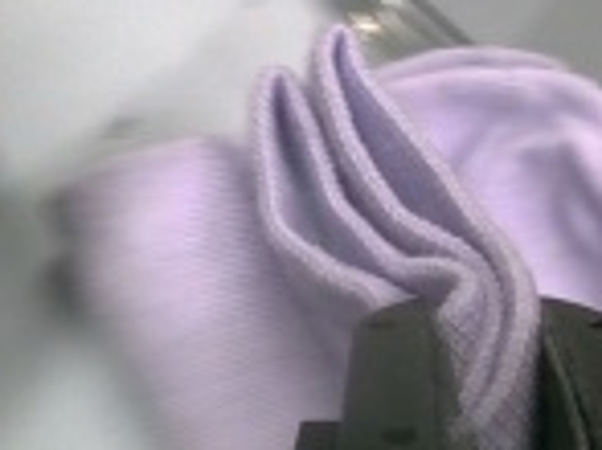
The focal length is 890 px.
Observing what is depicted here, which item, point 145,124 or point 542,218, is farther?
point 145,124

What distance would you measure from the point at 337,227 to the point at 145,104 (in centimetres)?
5.5

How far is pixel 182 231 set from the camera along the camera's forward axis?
115mm

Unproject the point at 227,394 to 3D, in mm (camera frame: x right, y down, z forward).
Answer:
(-9, 22, 113)

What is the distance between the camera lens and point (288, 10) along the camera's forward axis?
168mm

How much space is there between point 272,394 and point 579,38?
0.357 feet

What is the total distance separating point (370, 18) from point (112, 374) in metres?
0.081

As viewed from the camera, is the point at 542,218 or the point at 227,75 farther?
the point at 227,75

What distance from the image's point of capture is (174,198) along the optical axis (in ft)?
0.380

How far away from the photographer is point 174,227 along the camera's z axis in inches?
4.52

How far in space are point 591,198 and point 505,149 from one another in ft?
0.048

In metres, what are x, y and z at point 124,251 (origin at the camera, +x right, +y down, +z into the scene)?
(-0.022, 0.004, 0.114)

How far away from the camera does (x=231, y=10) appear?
0.166 m

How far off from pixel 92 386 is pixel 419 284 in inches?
2.21

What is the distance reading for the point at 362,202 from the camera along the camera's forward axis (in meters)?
0.113

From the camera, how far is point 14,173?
0.144 meters

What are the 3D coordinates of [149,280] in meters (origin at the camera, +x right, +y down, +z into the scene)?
(-0.019, 0.007, 0.113)

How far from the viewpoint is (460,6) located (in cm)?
17.8

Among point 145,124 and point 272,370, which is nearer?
point 272,370

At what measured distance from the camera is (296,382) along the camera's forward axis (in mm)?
115

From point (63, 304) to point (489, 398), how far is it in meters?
0.073
